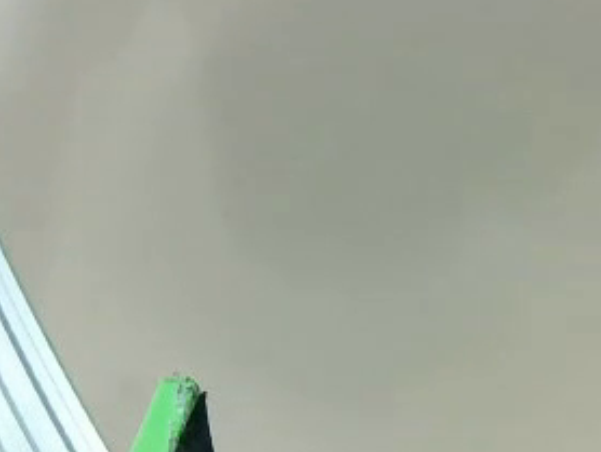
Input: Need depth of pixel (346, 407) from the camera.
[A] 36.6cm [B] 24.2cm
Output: A
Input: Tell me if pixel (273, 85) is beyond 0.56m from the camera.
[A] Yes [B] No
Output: B
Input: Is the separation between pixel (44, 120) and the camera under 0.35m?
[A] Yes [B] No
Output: B
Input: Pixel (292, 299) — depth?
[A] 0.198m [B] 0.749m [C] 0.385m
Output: C
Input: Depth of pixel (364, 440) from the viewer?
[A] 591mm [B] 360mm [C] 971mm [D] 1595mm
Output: B
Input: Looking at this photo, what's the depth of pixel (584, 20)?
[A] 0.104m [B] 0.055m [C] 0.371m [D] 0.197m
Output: C
